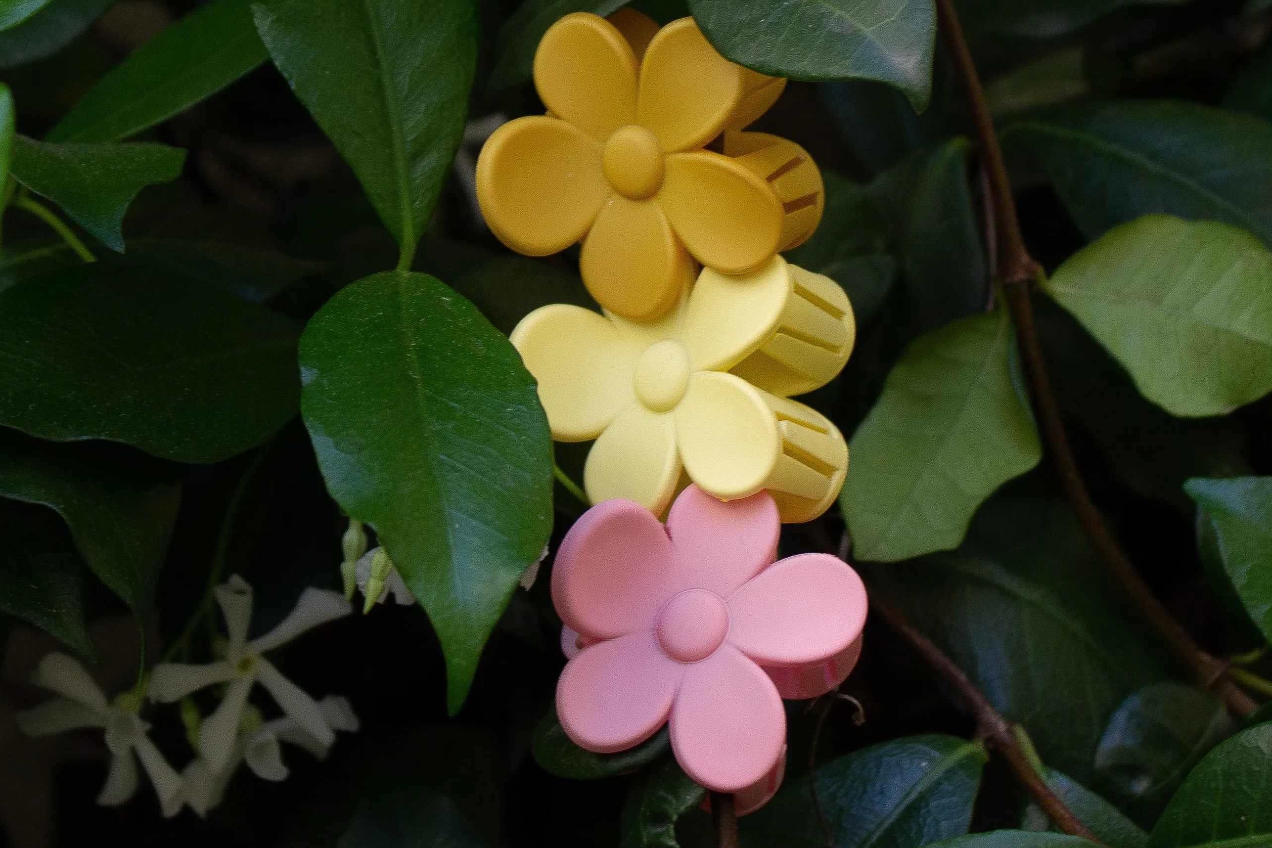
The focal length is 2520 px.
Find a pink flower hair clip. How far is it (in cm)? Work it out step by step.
Location: (699, 634)
Endpoints: (552, 572), (837, 685)
Apparent size = sqrt((837 - 552)^2 + (685 - 572)^2) = 307 px
Physical size ≈ 4.0 cm
Distance = focal length * physical size / apparent size = 2520 * 4.0 / 307 = 32.8 cm
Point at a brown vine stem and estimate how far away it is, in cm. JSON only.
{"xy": [1019, 300], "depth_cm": 39.3}
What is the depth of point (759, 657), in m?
0.328
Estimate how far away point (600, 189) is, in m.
0.343
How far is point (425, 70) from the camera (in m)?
0.341
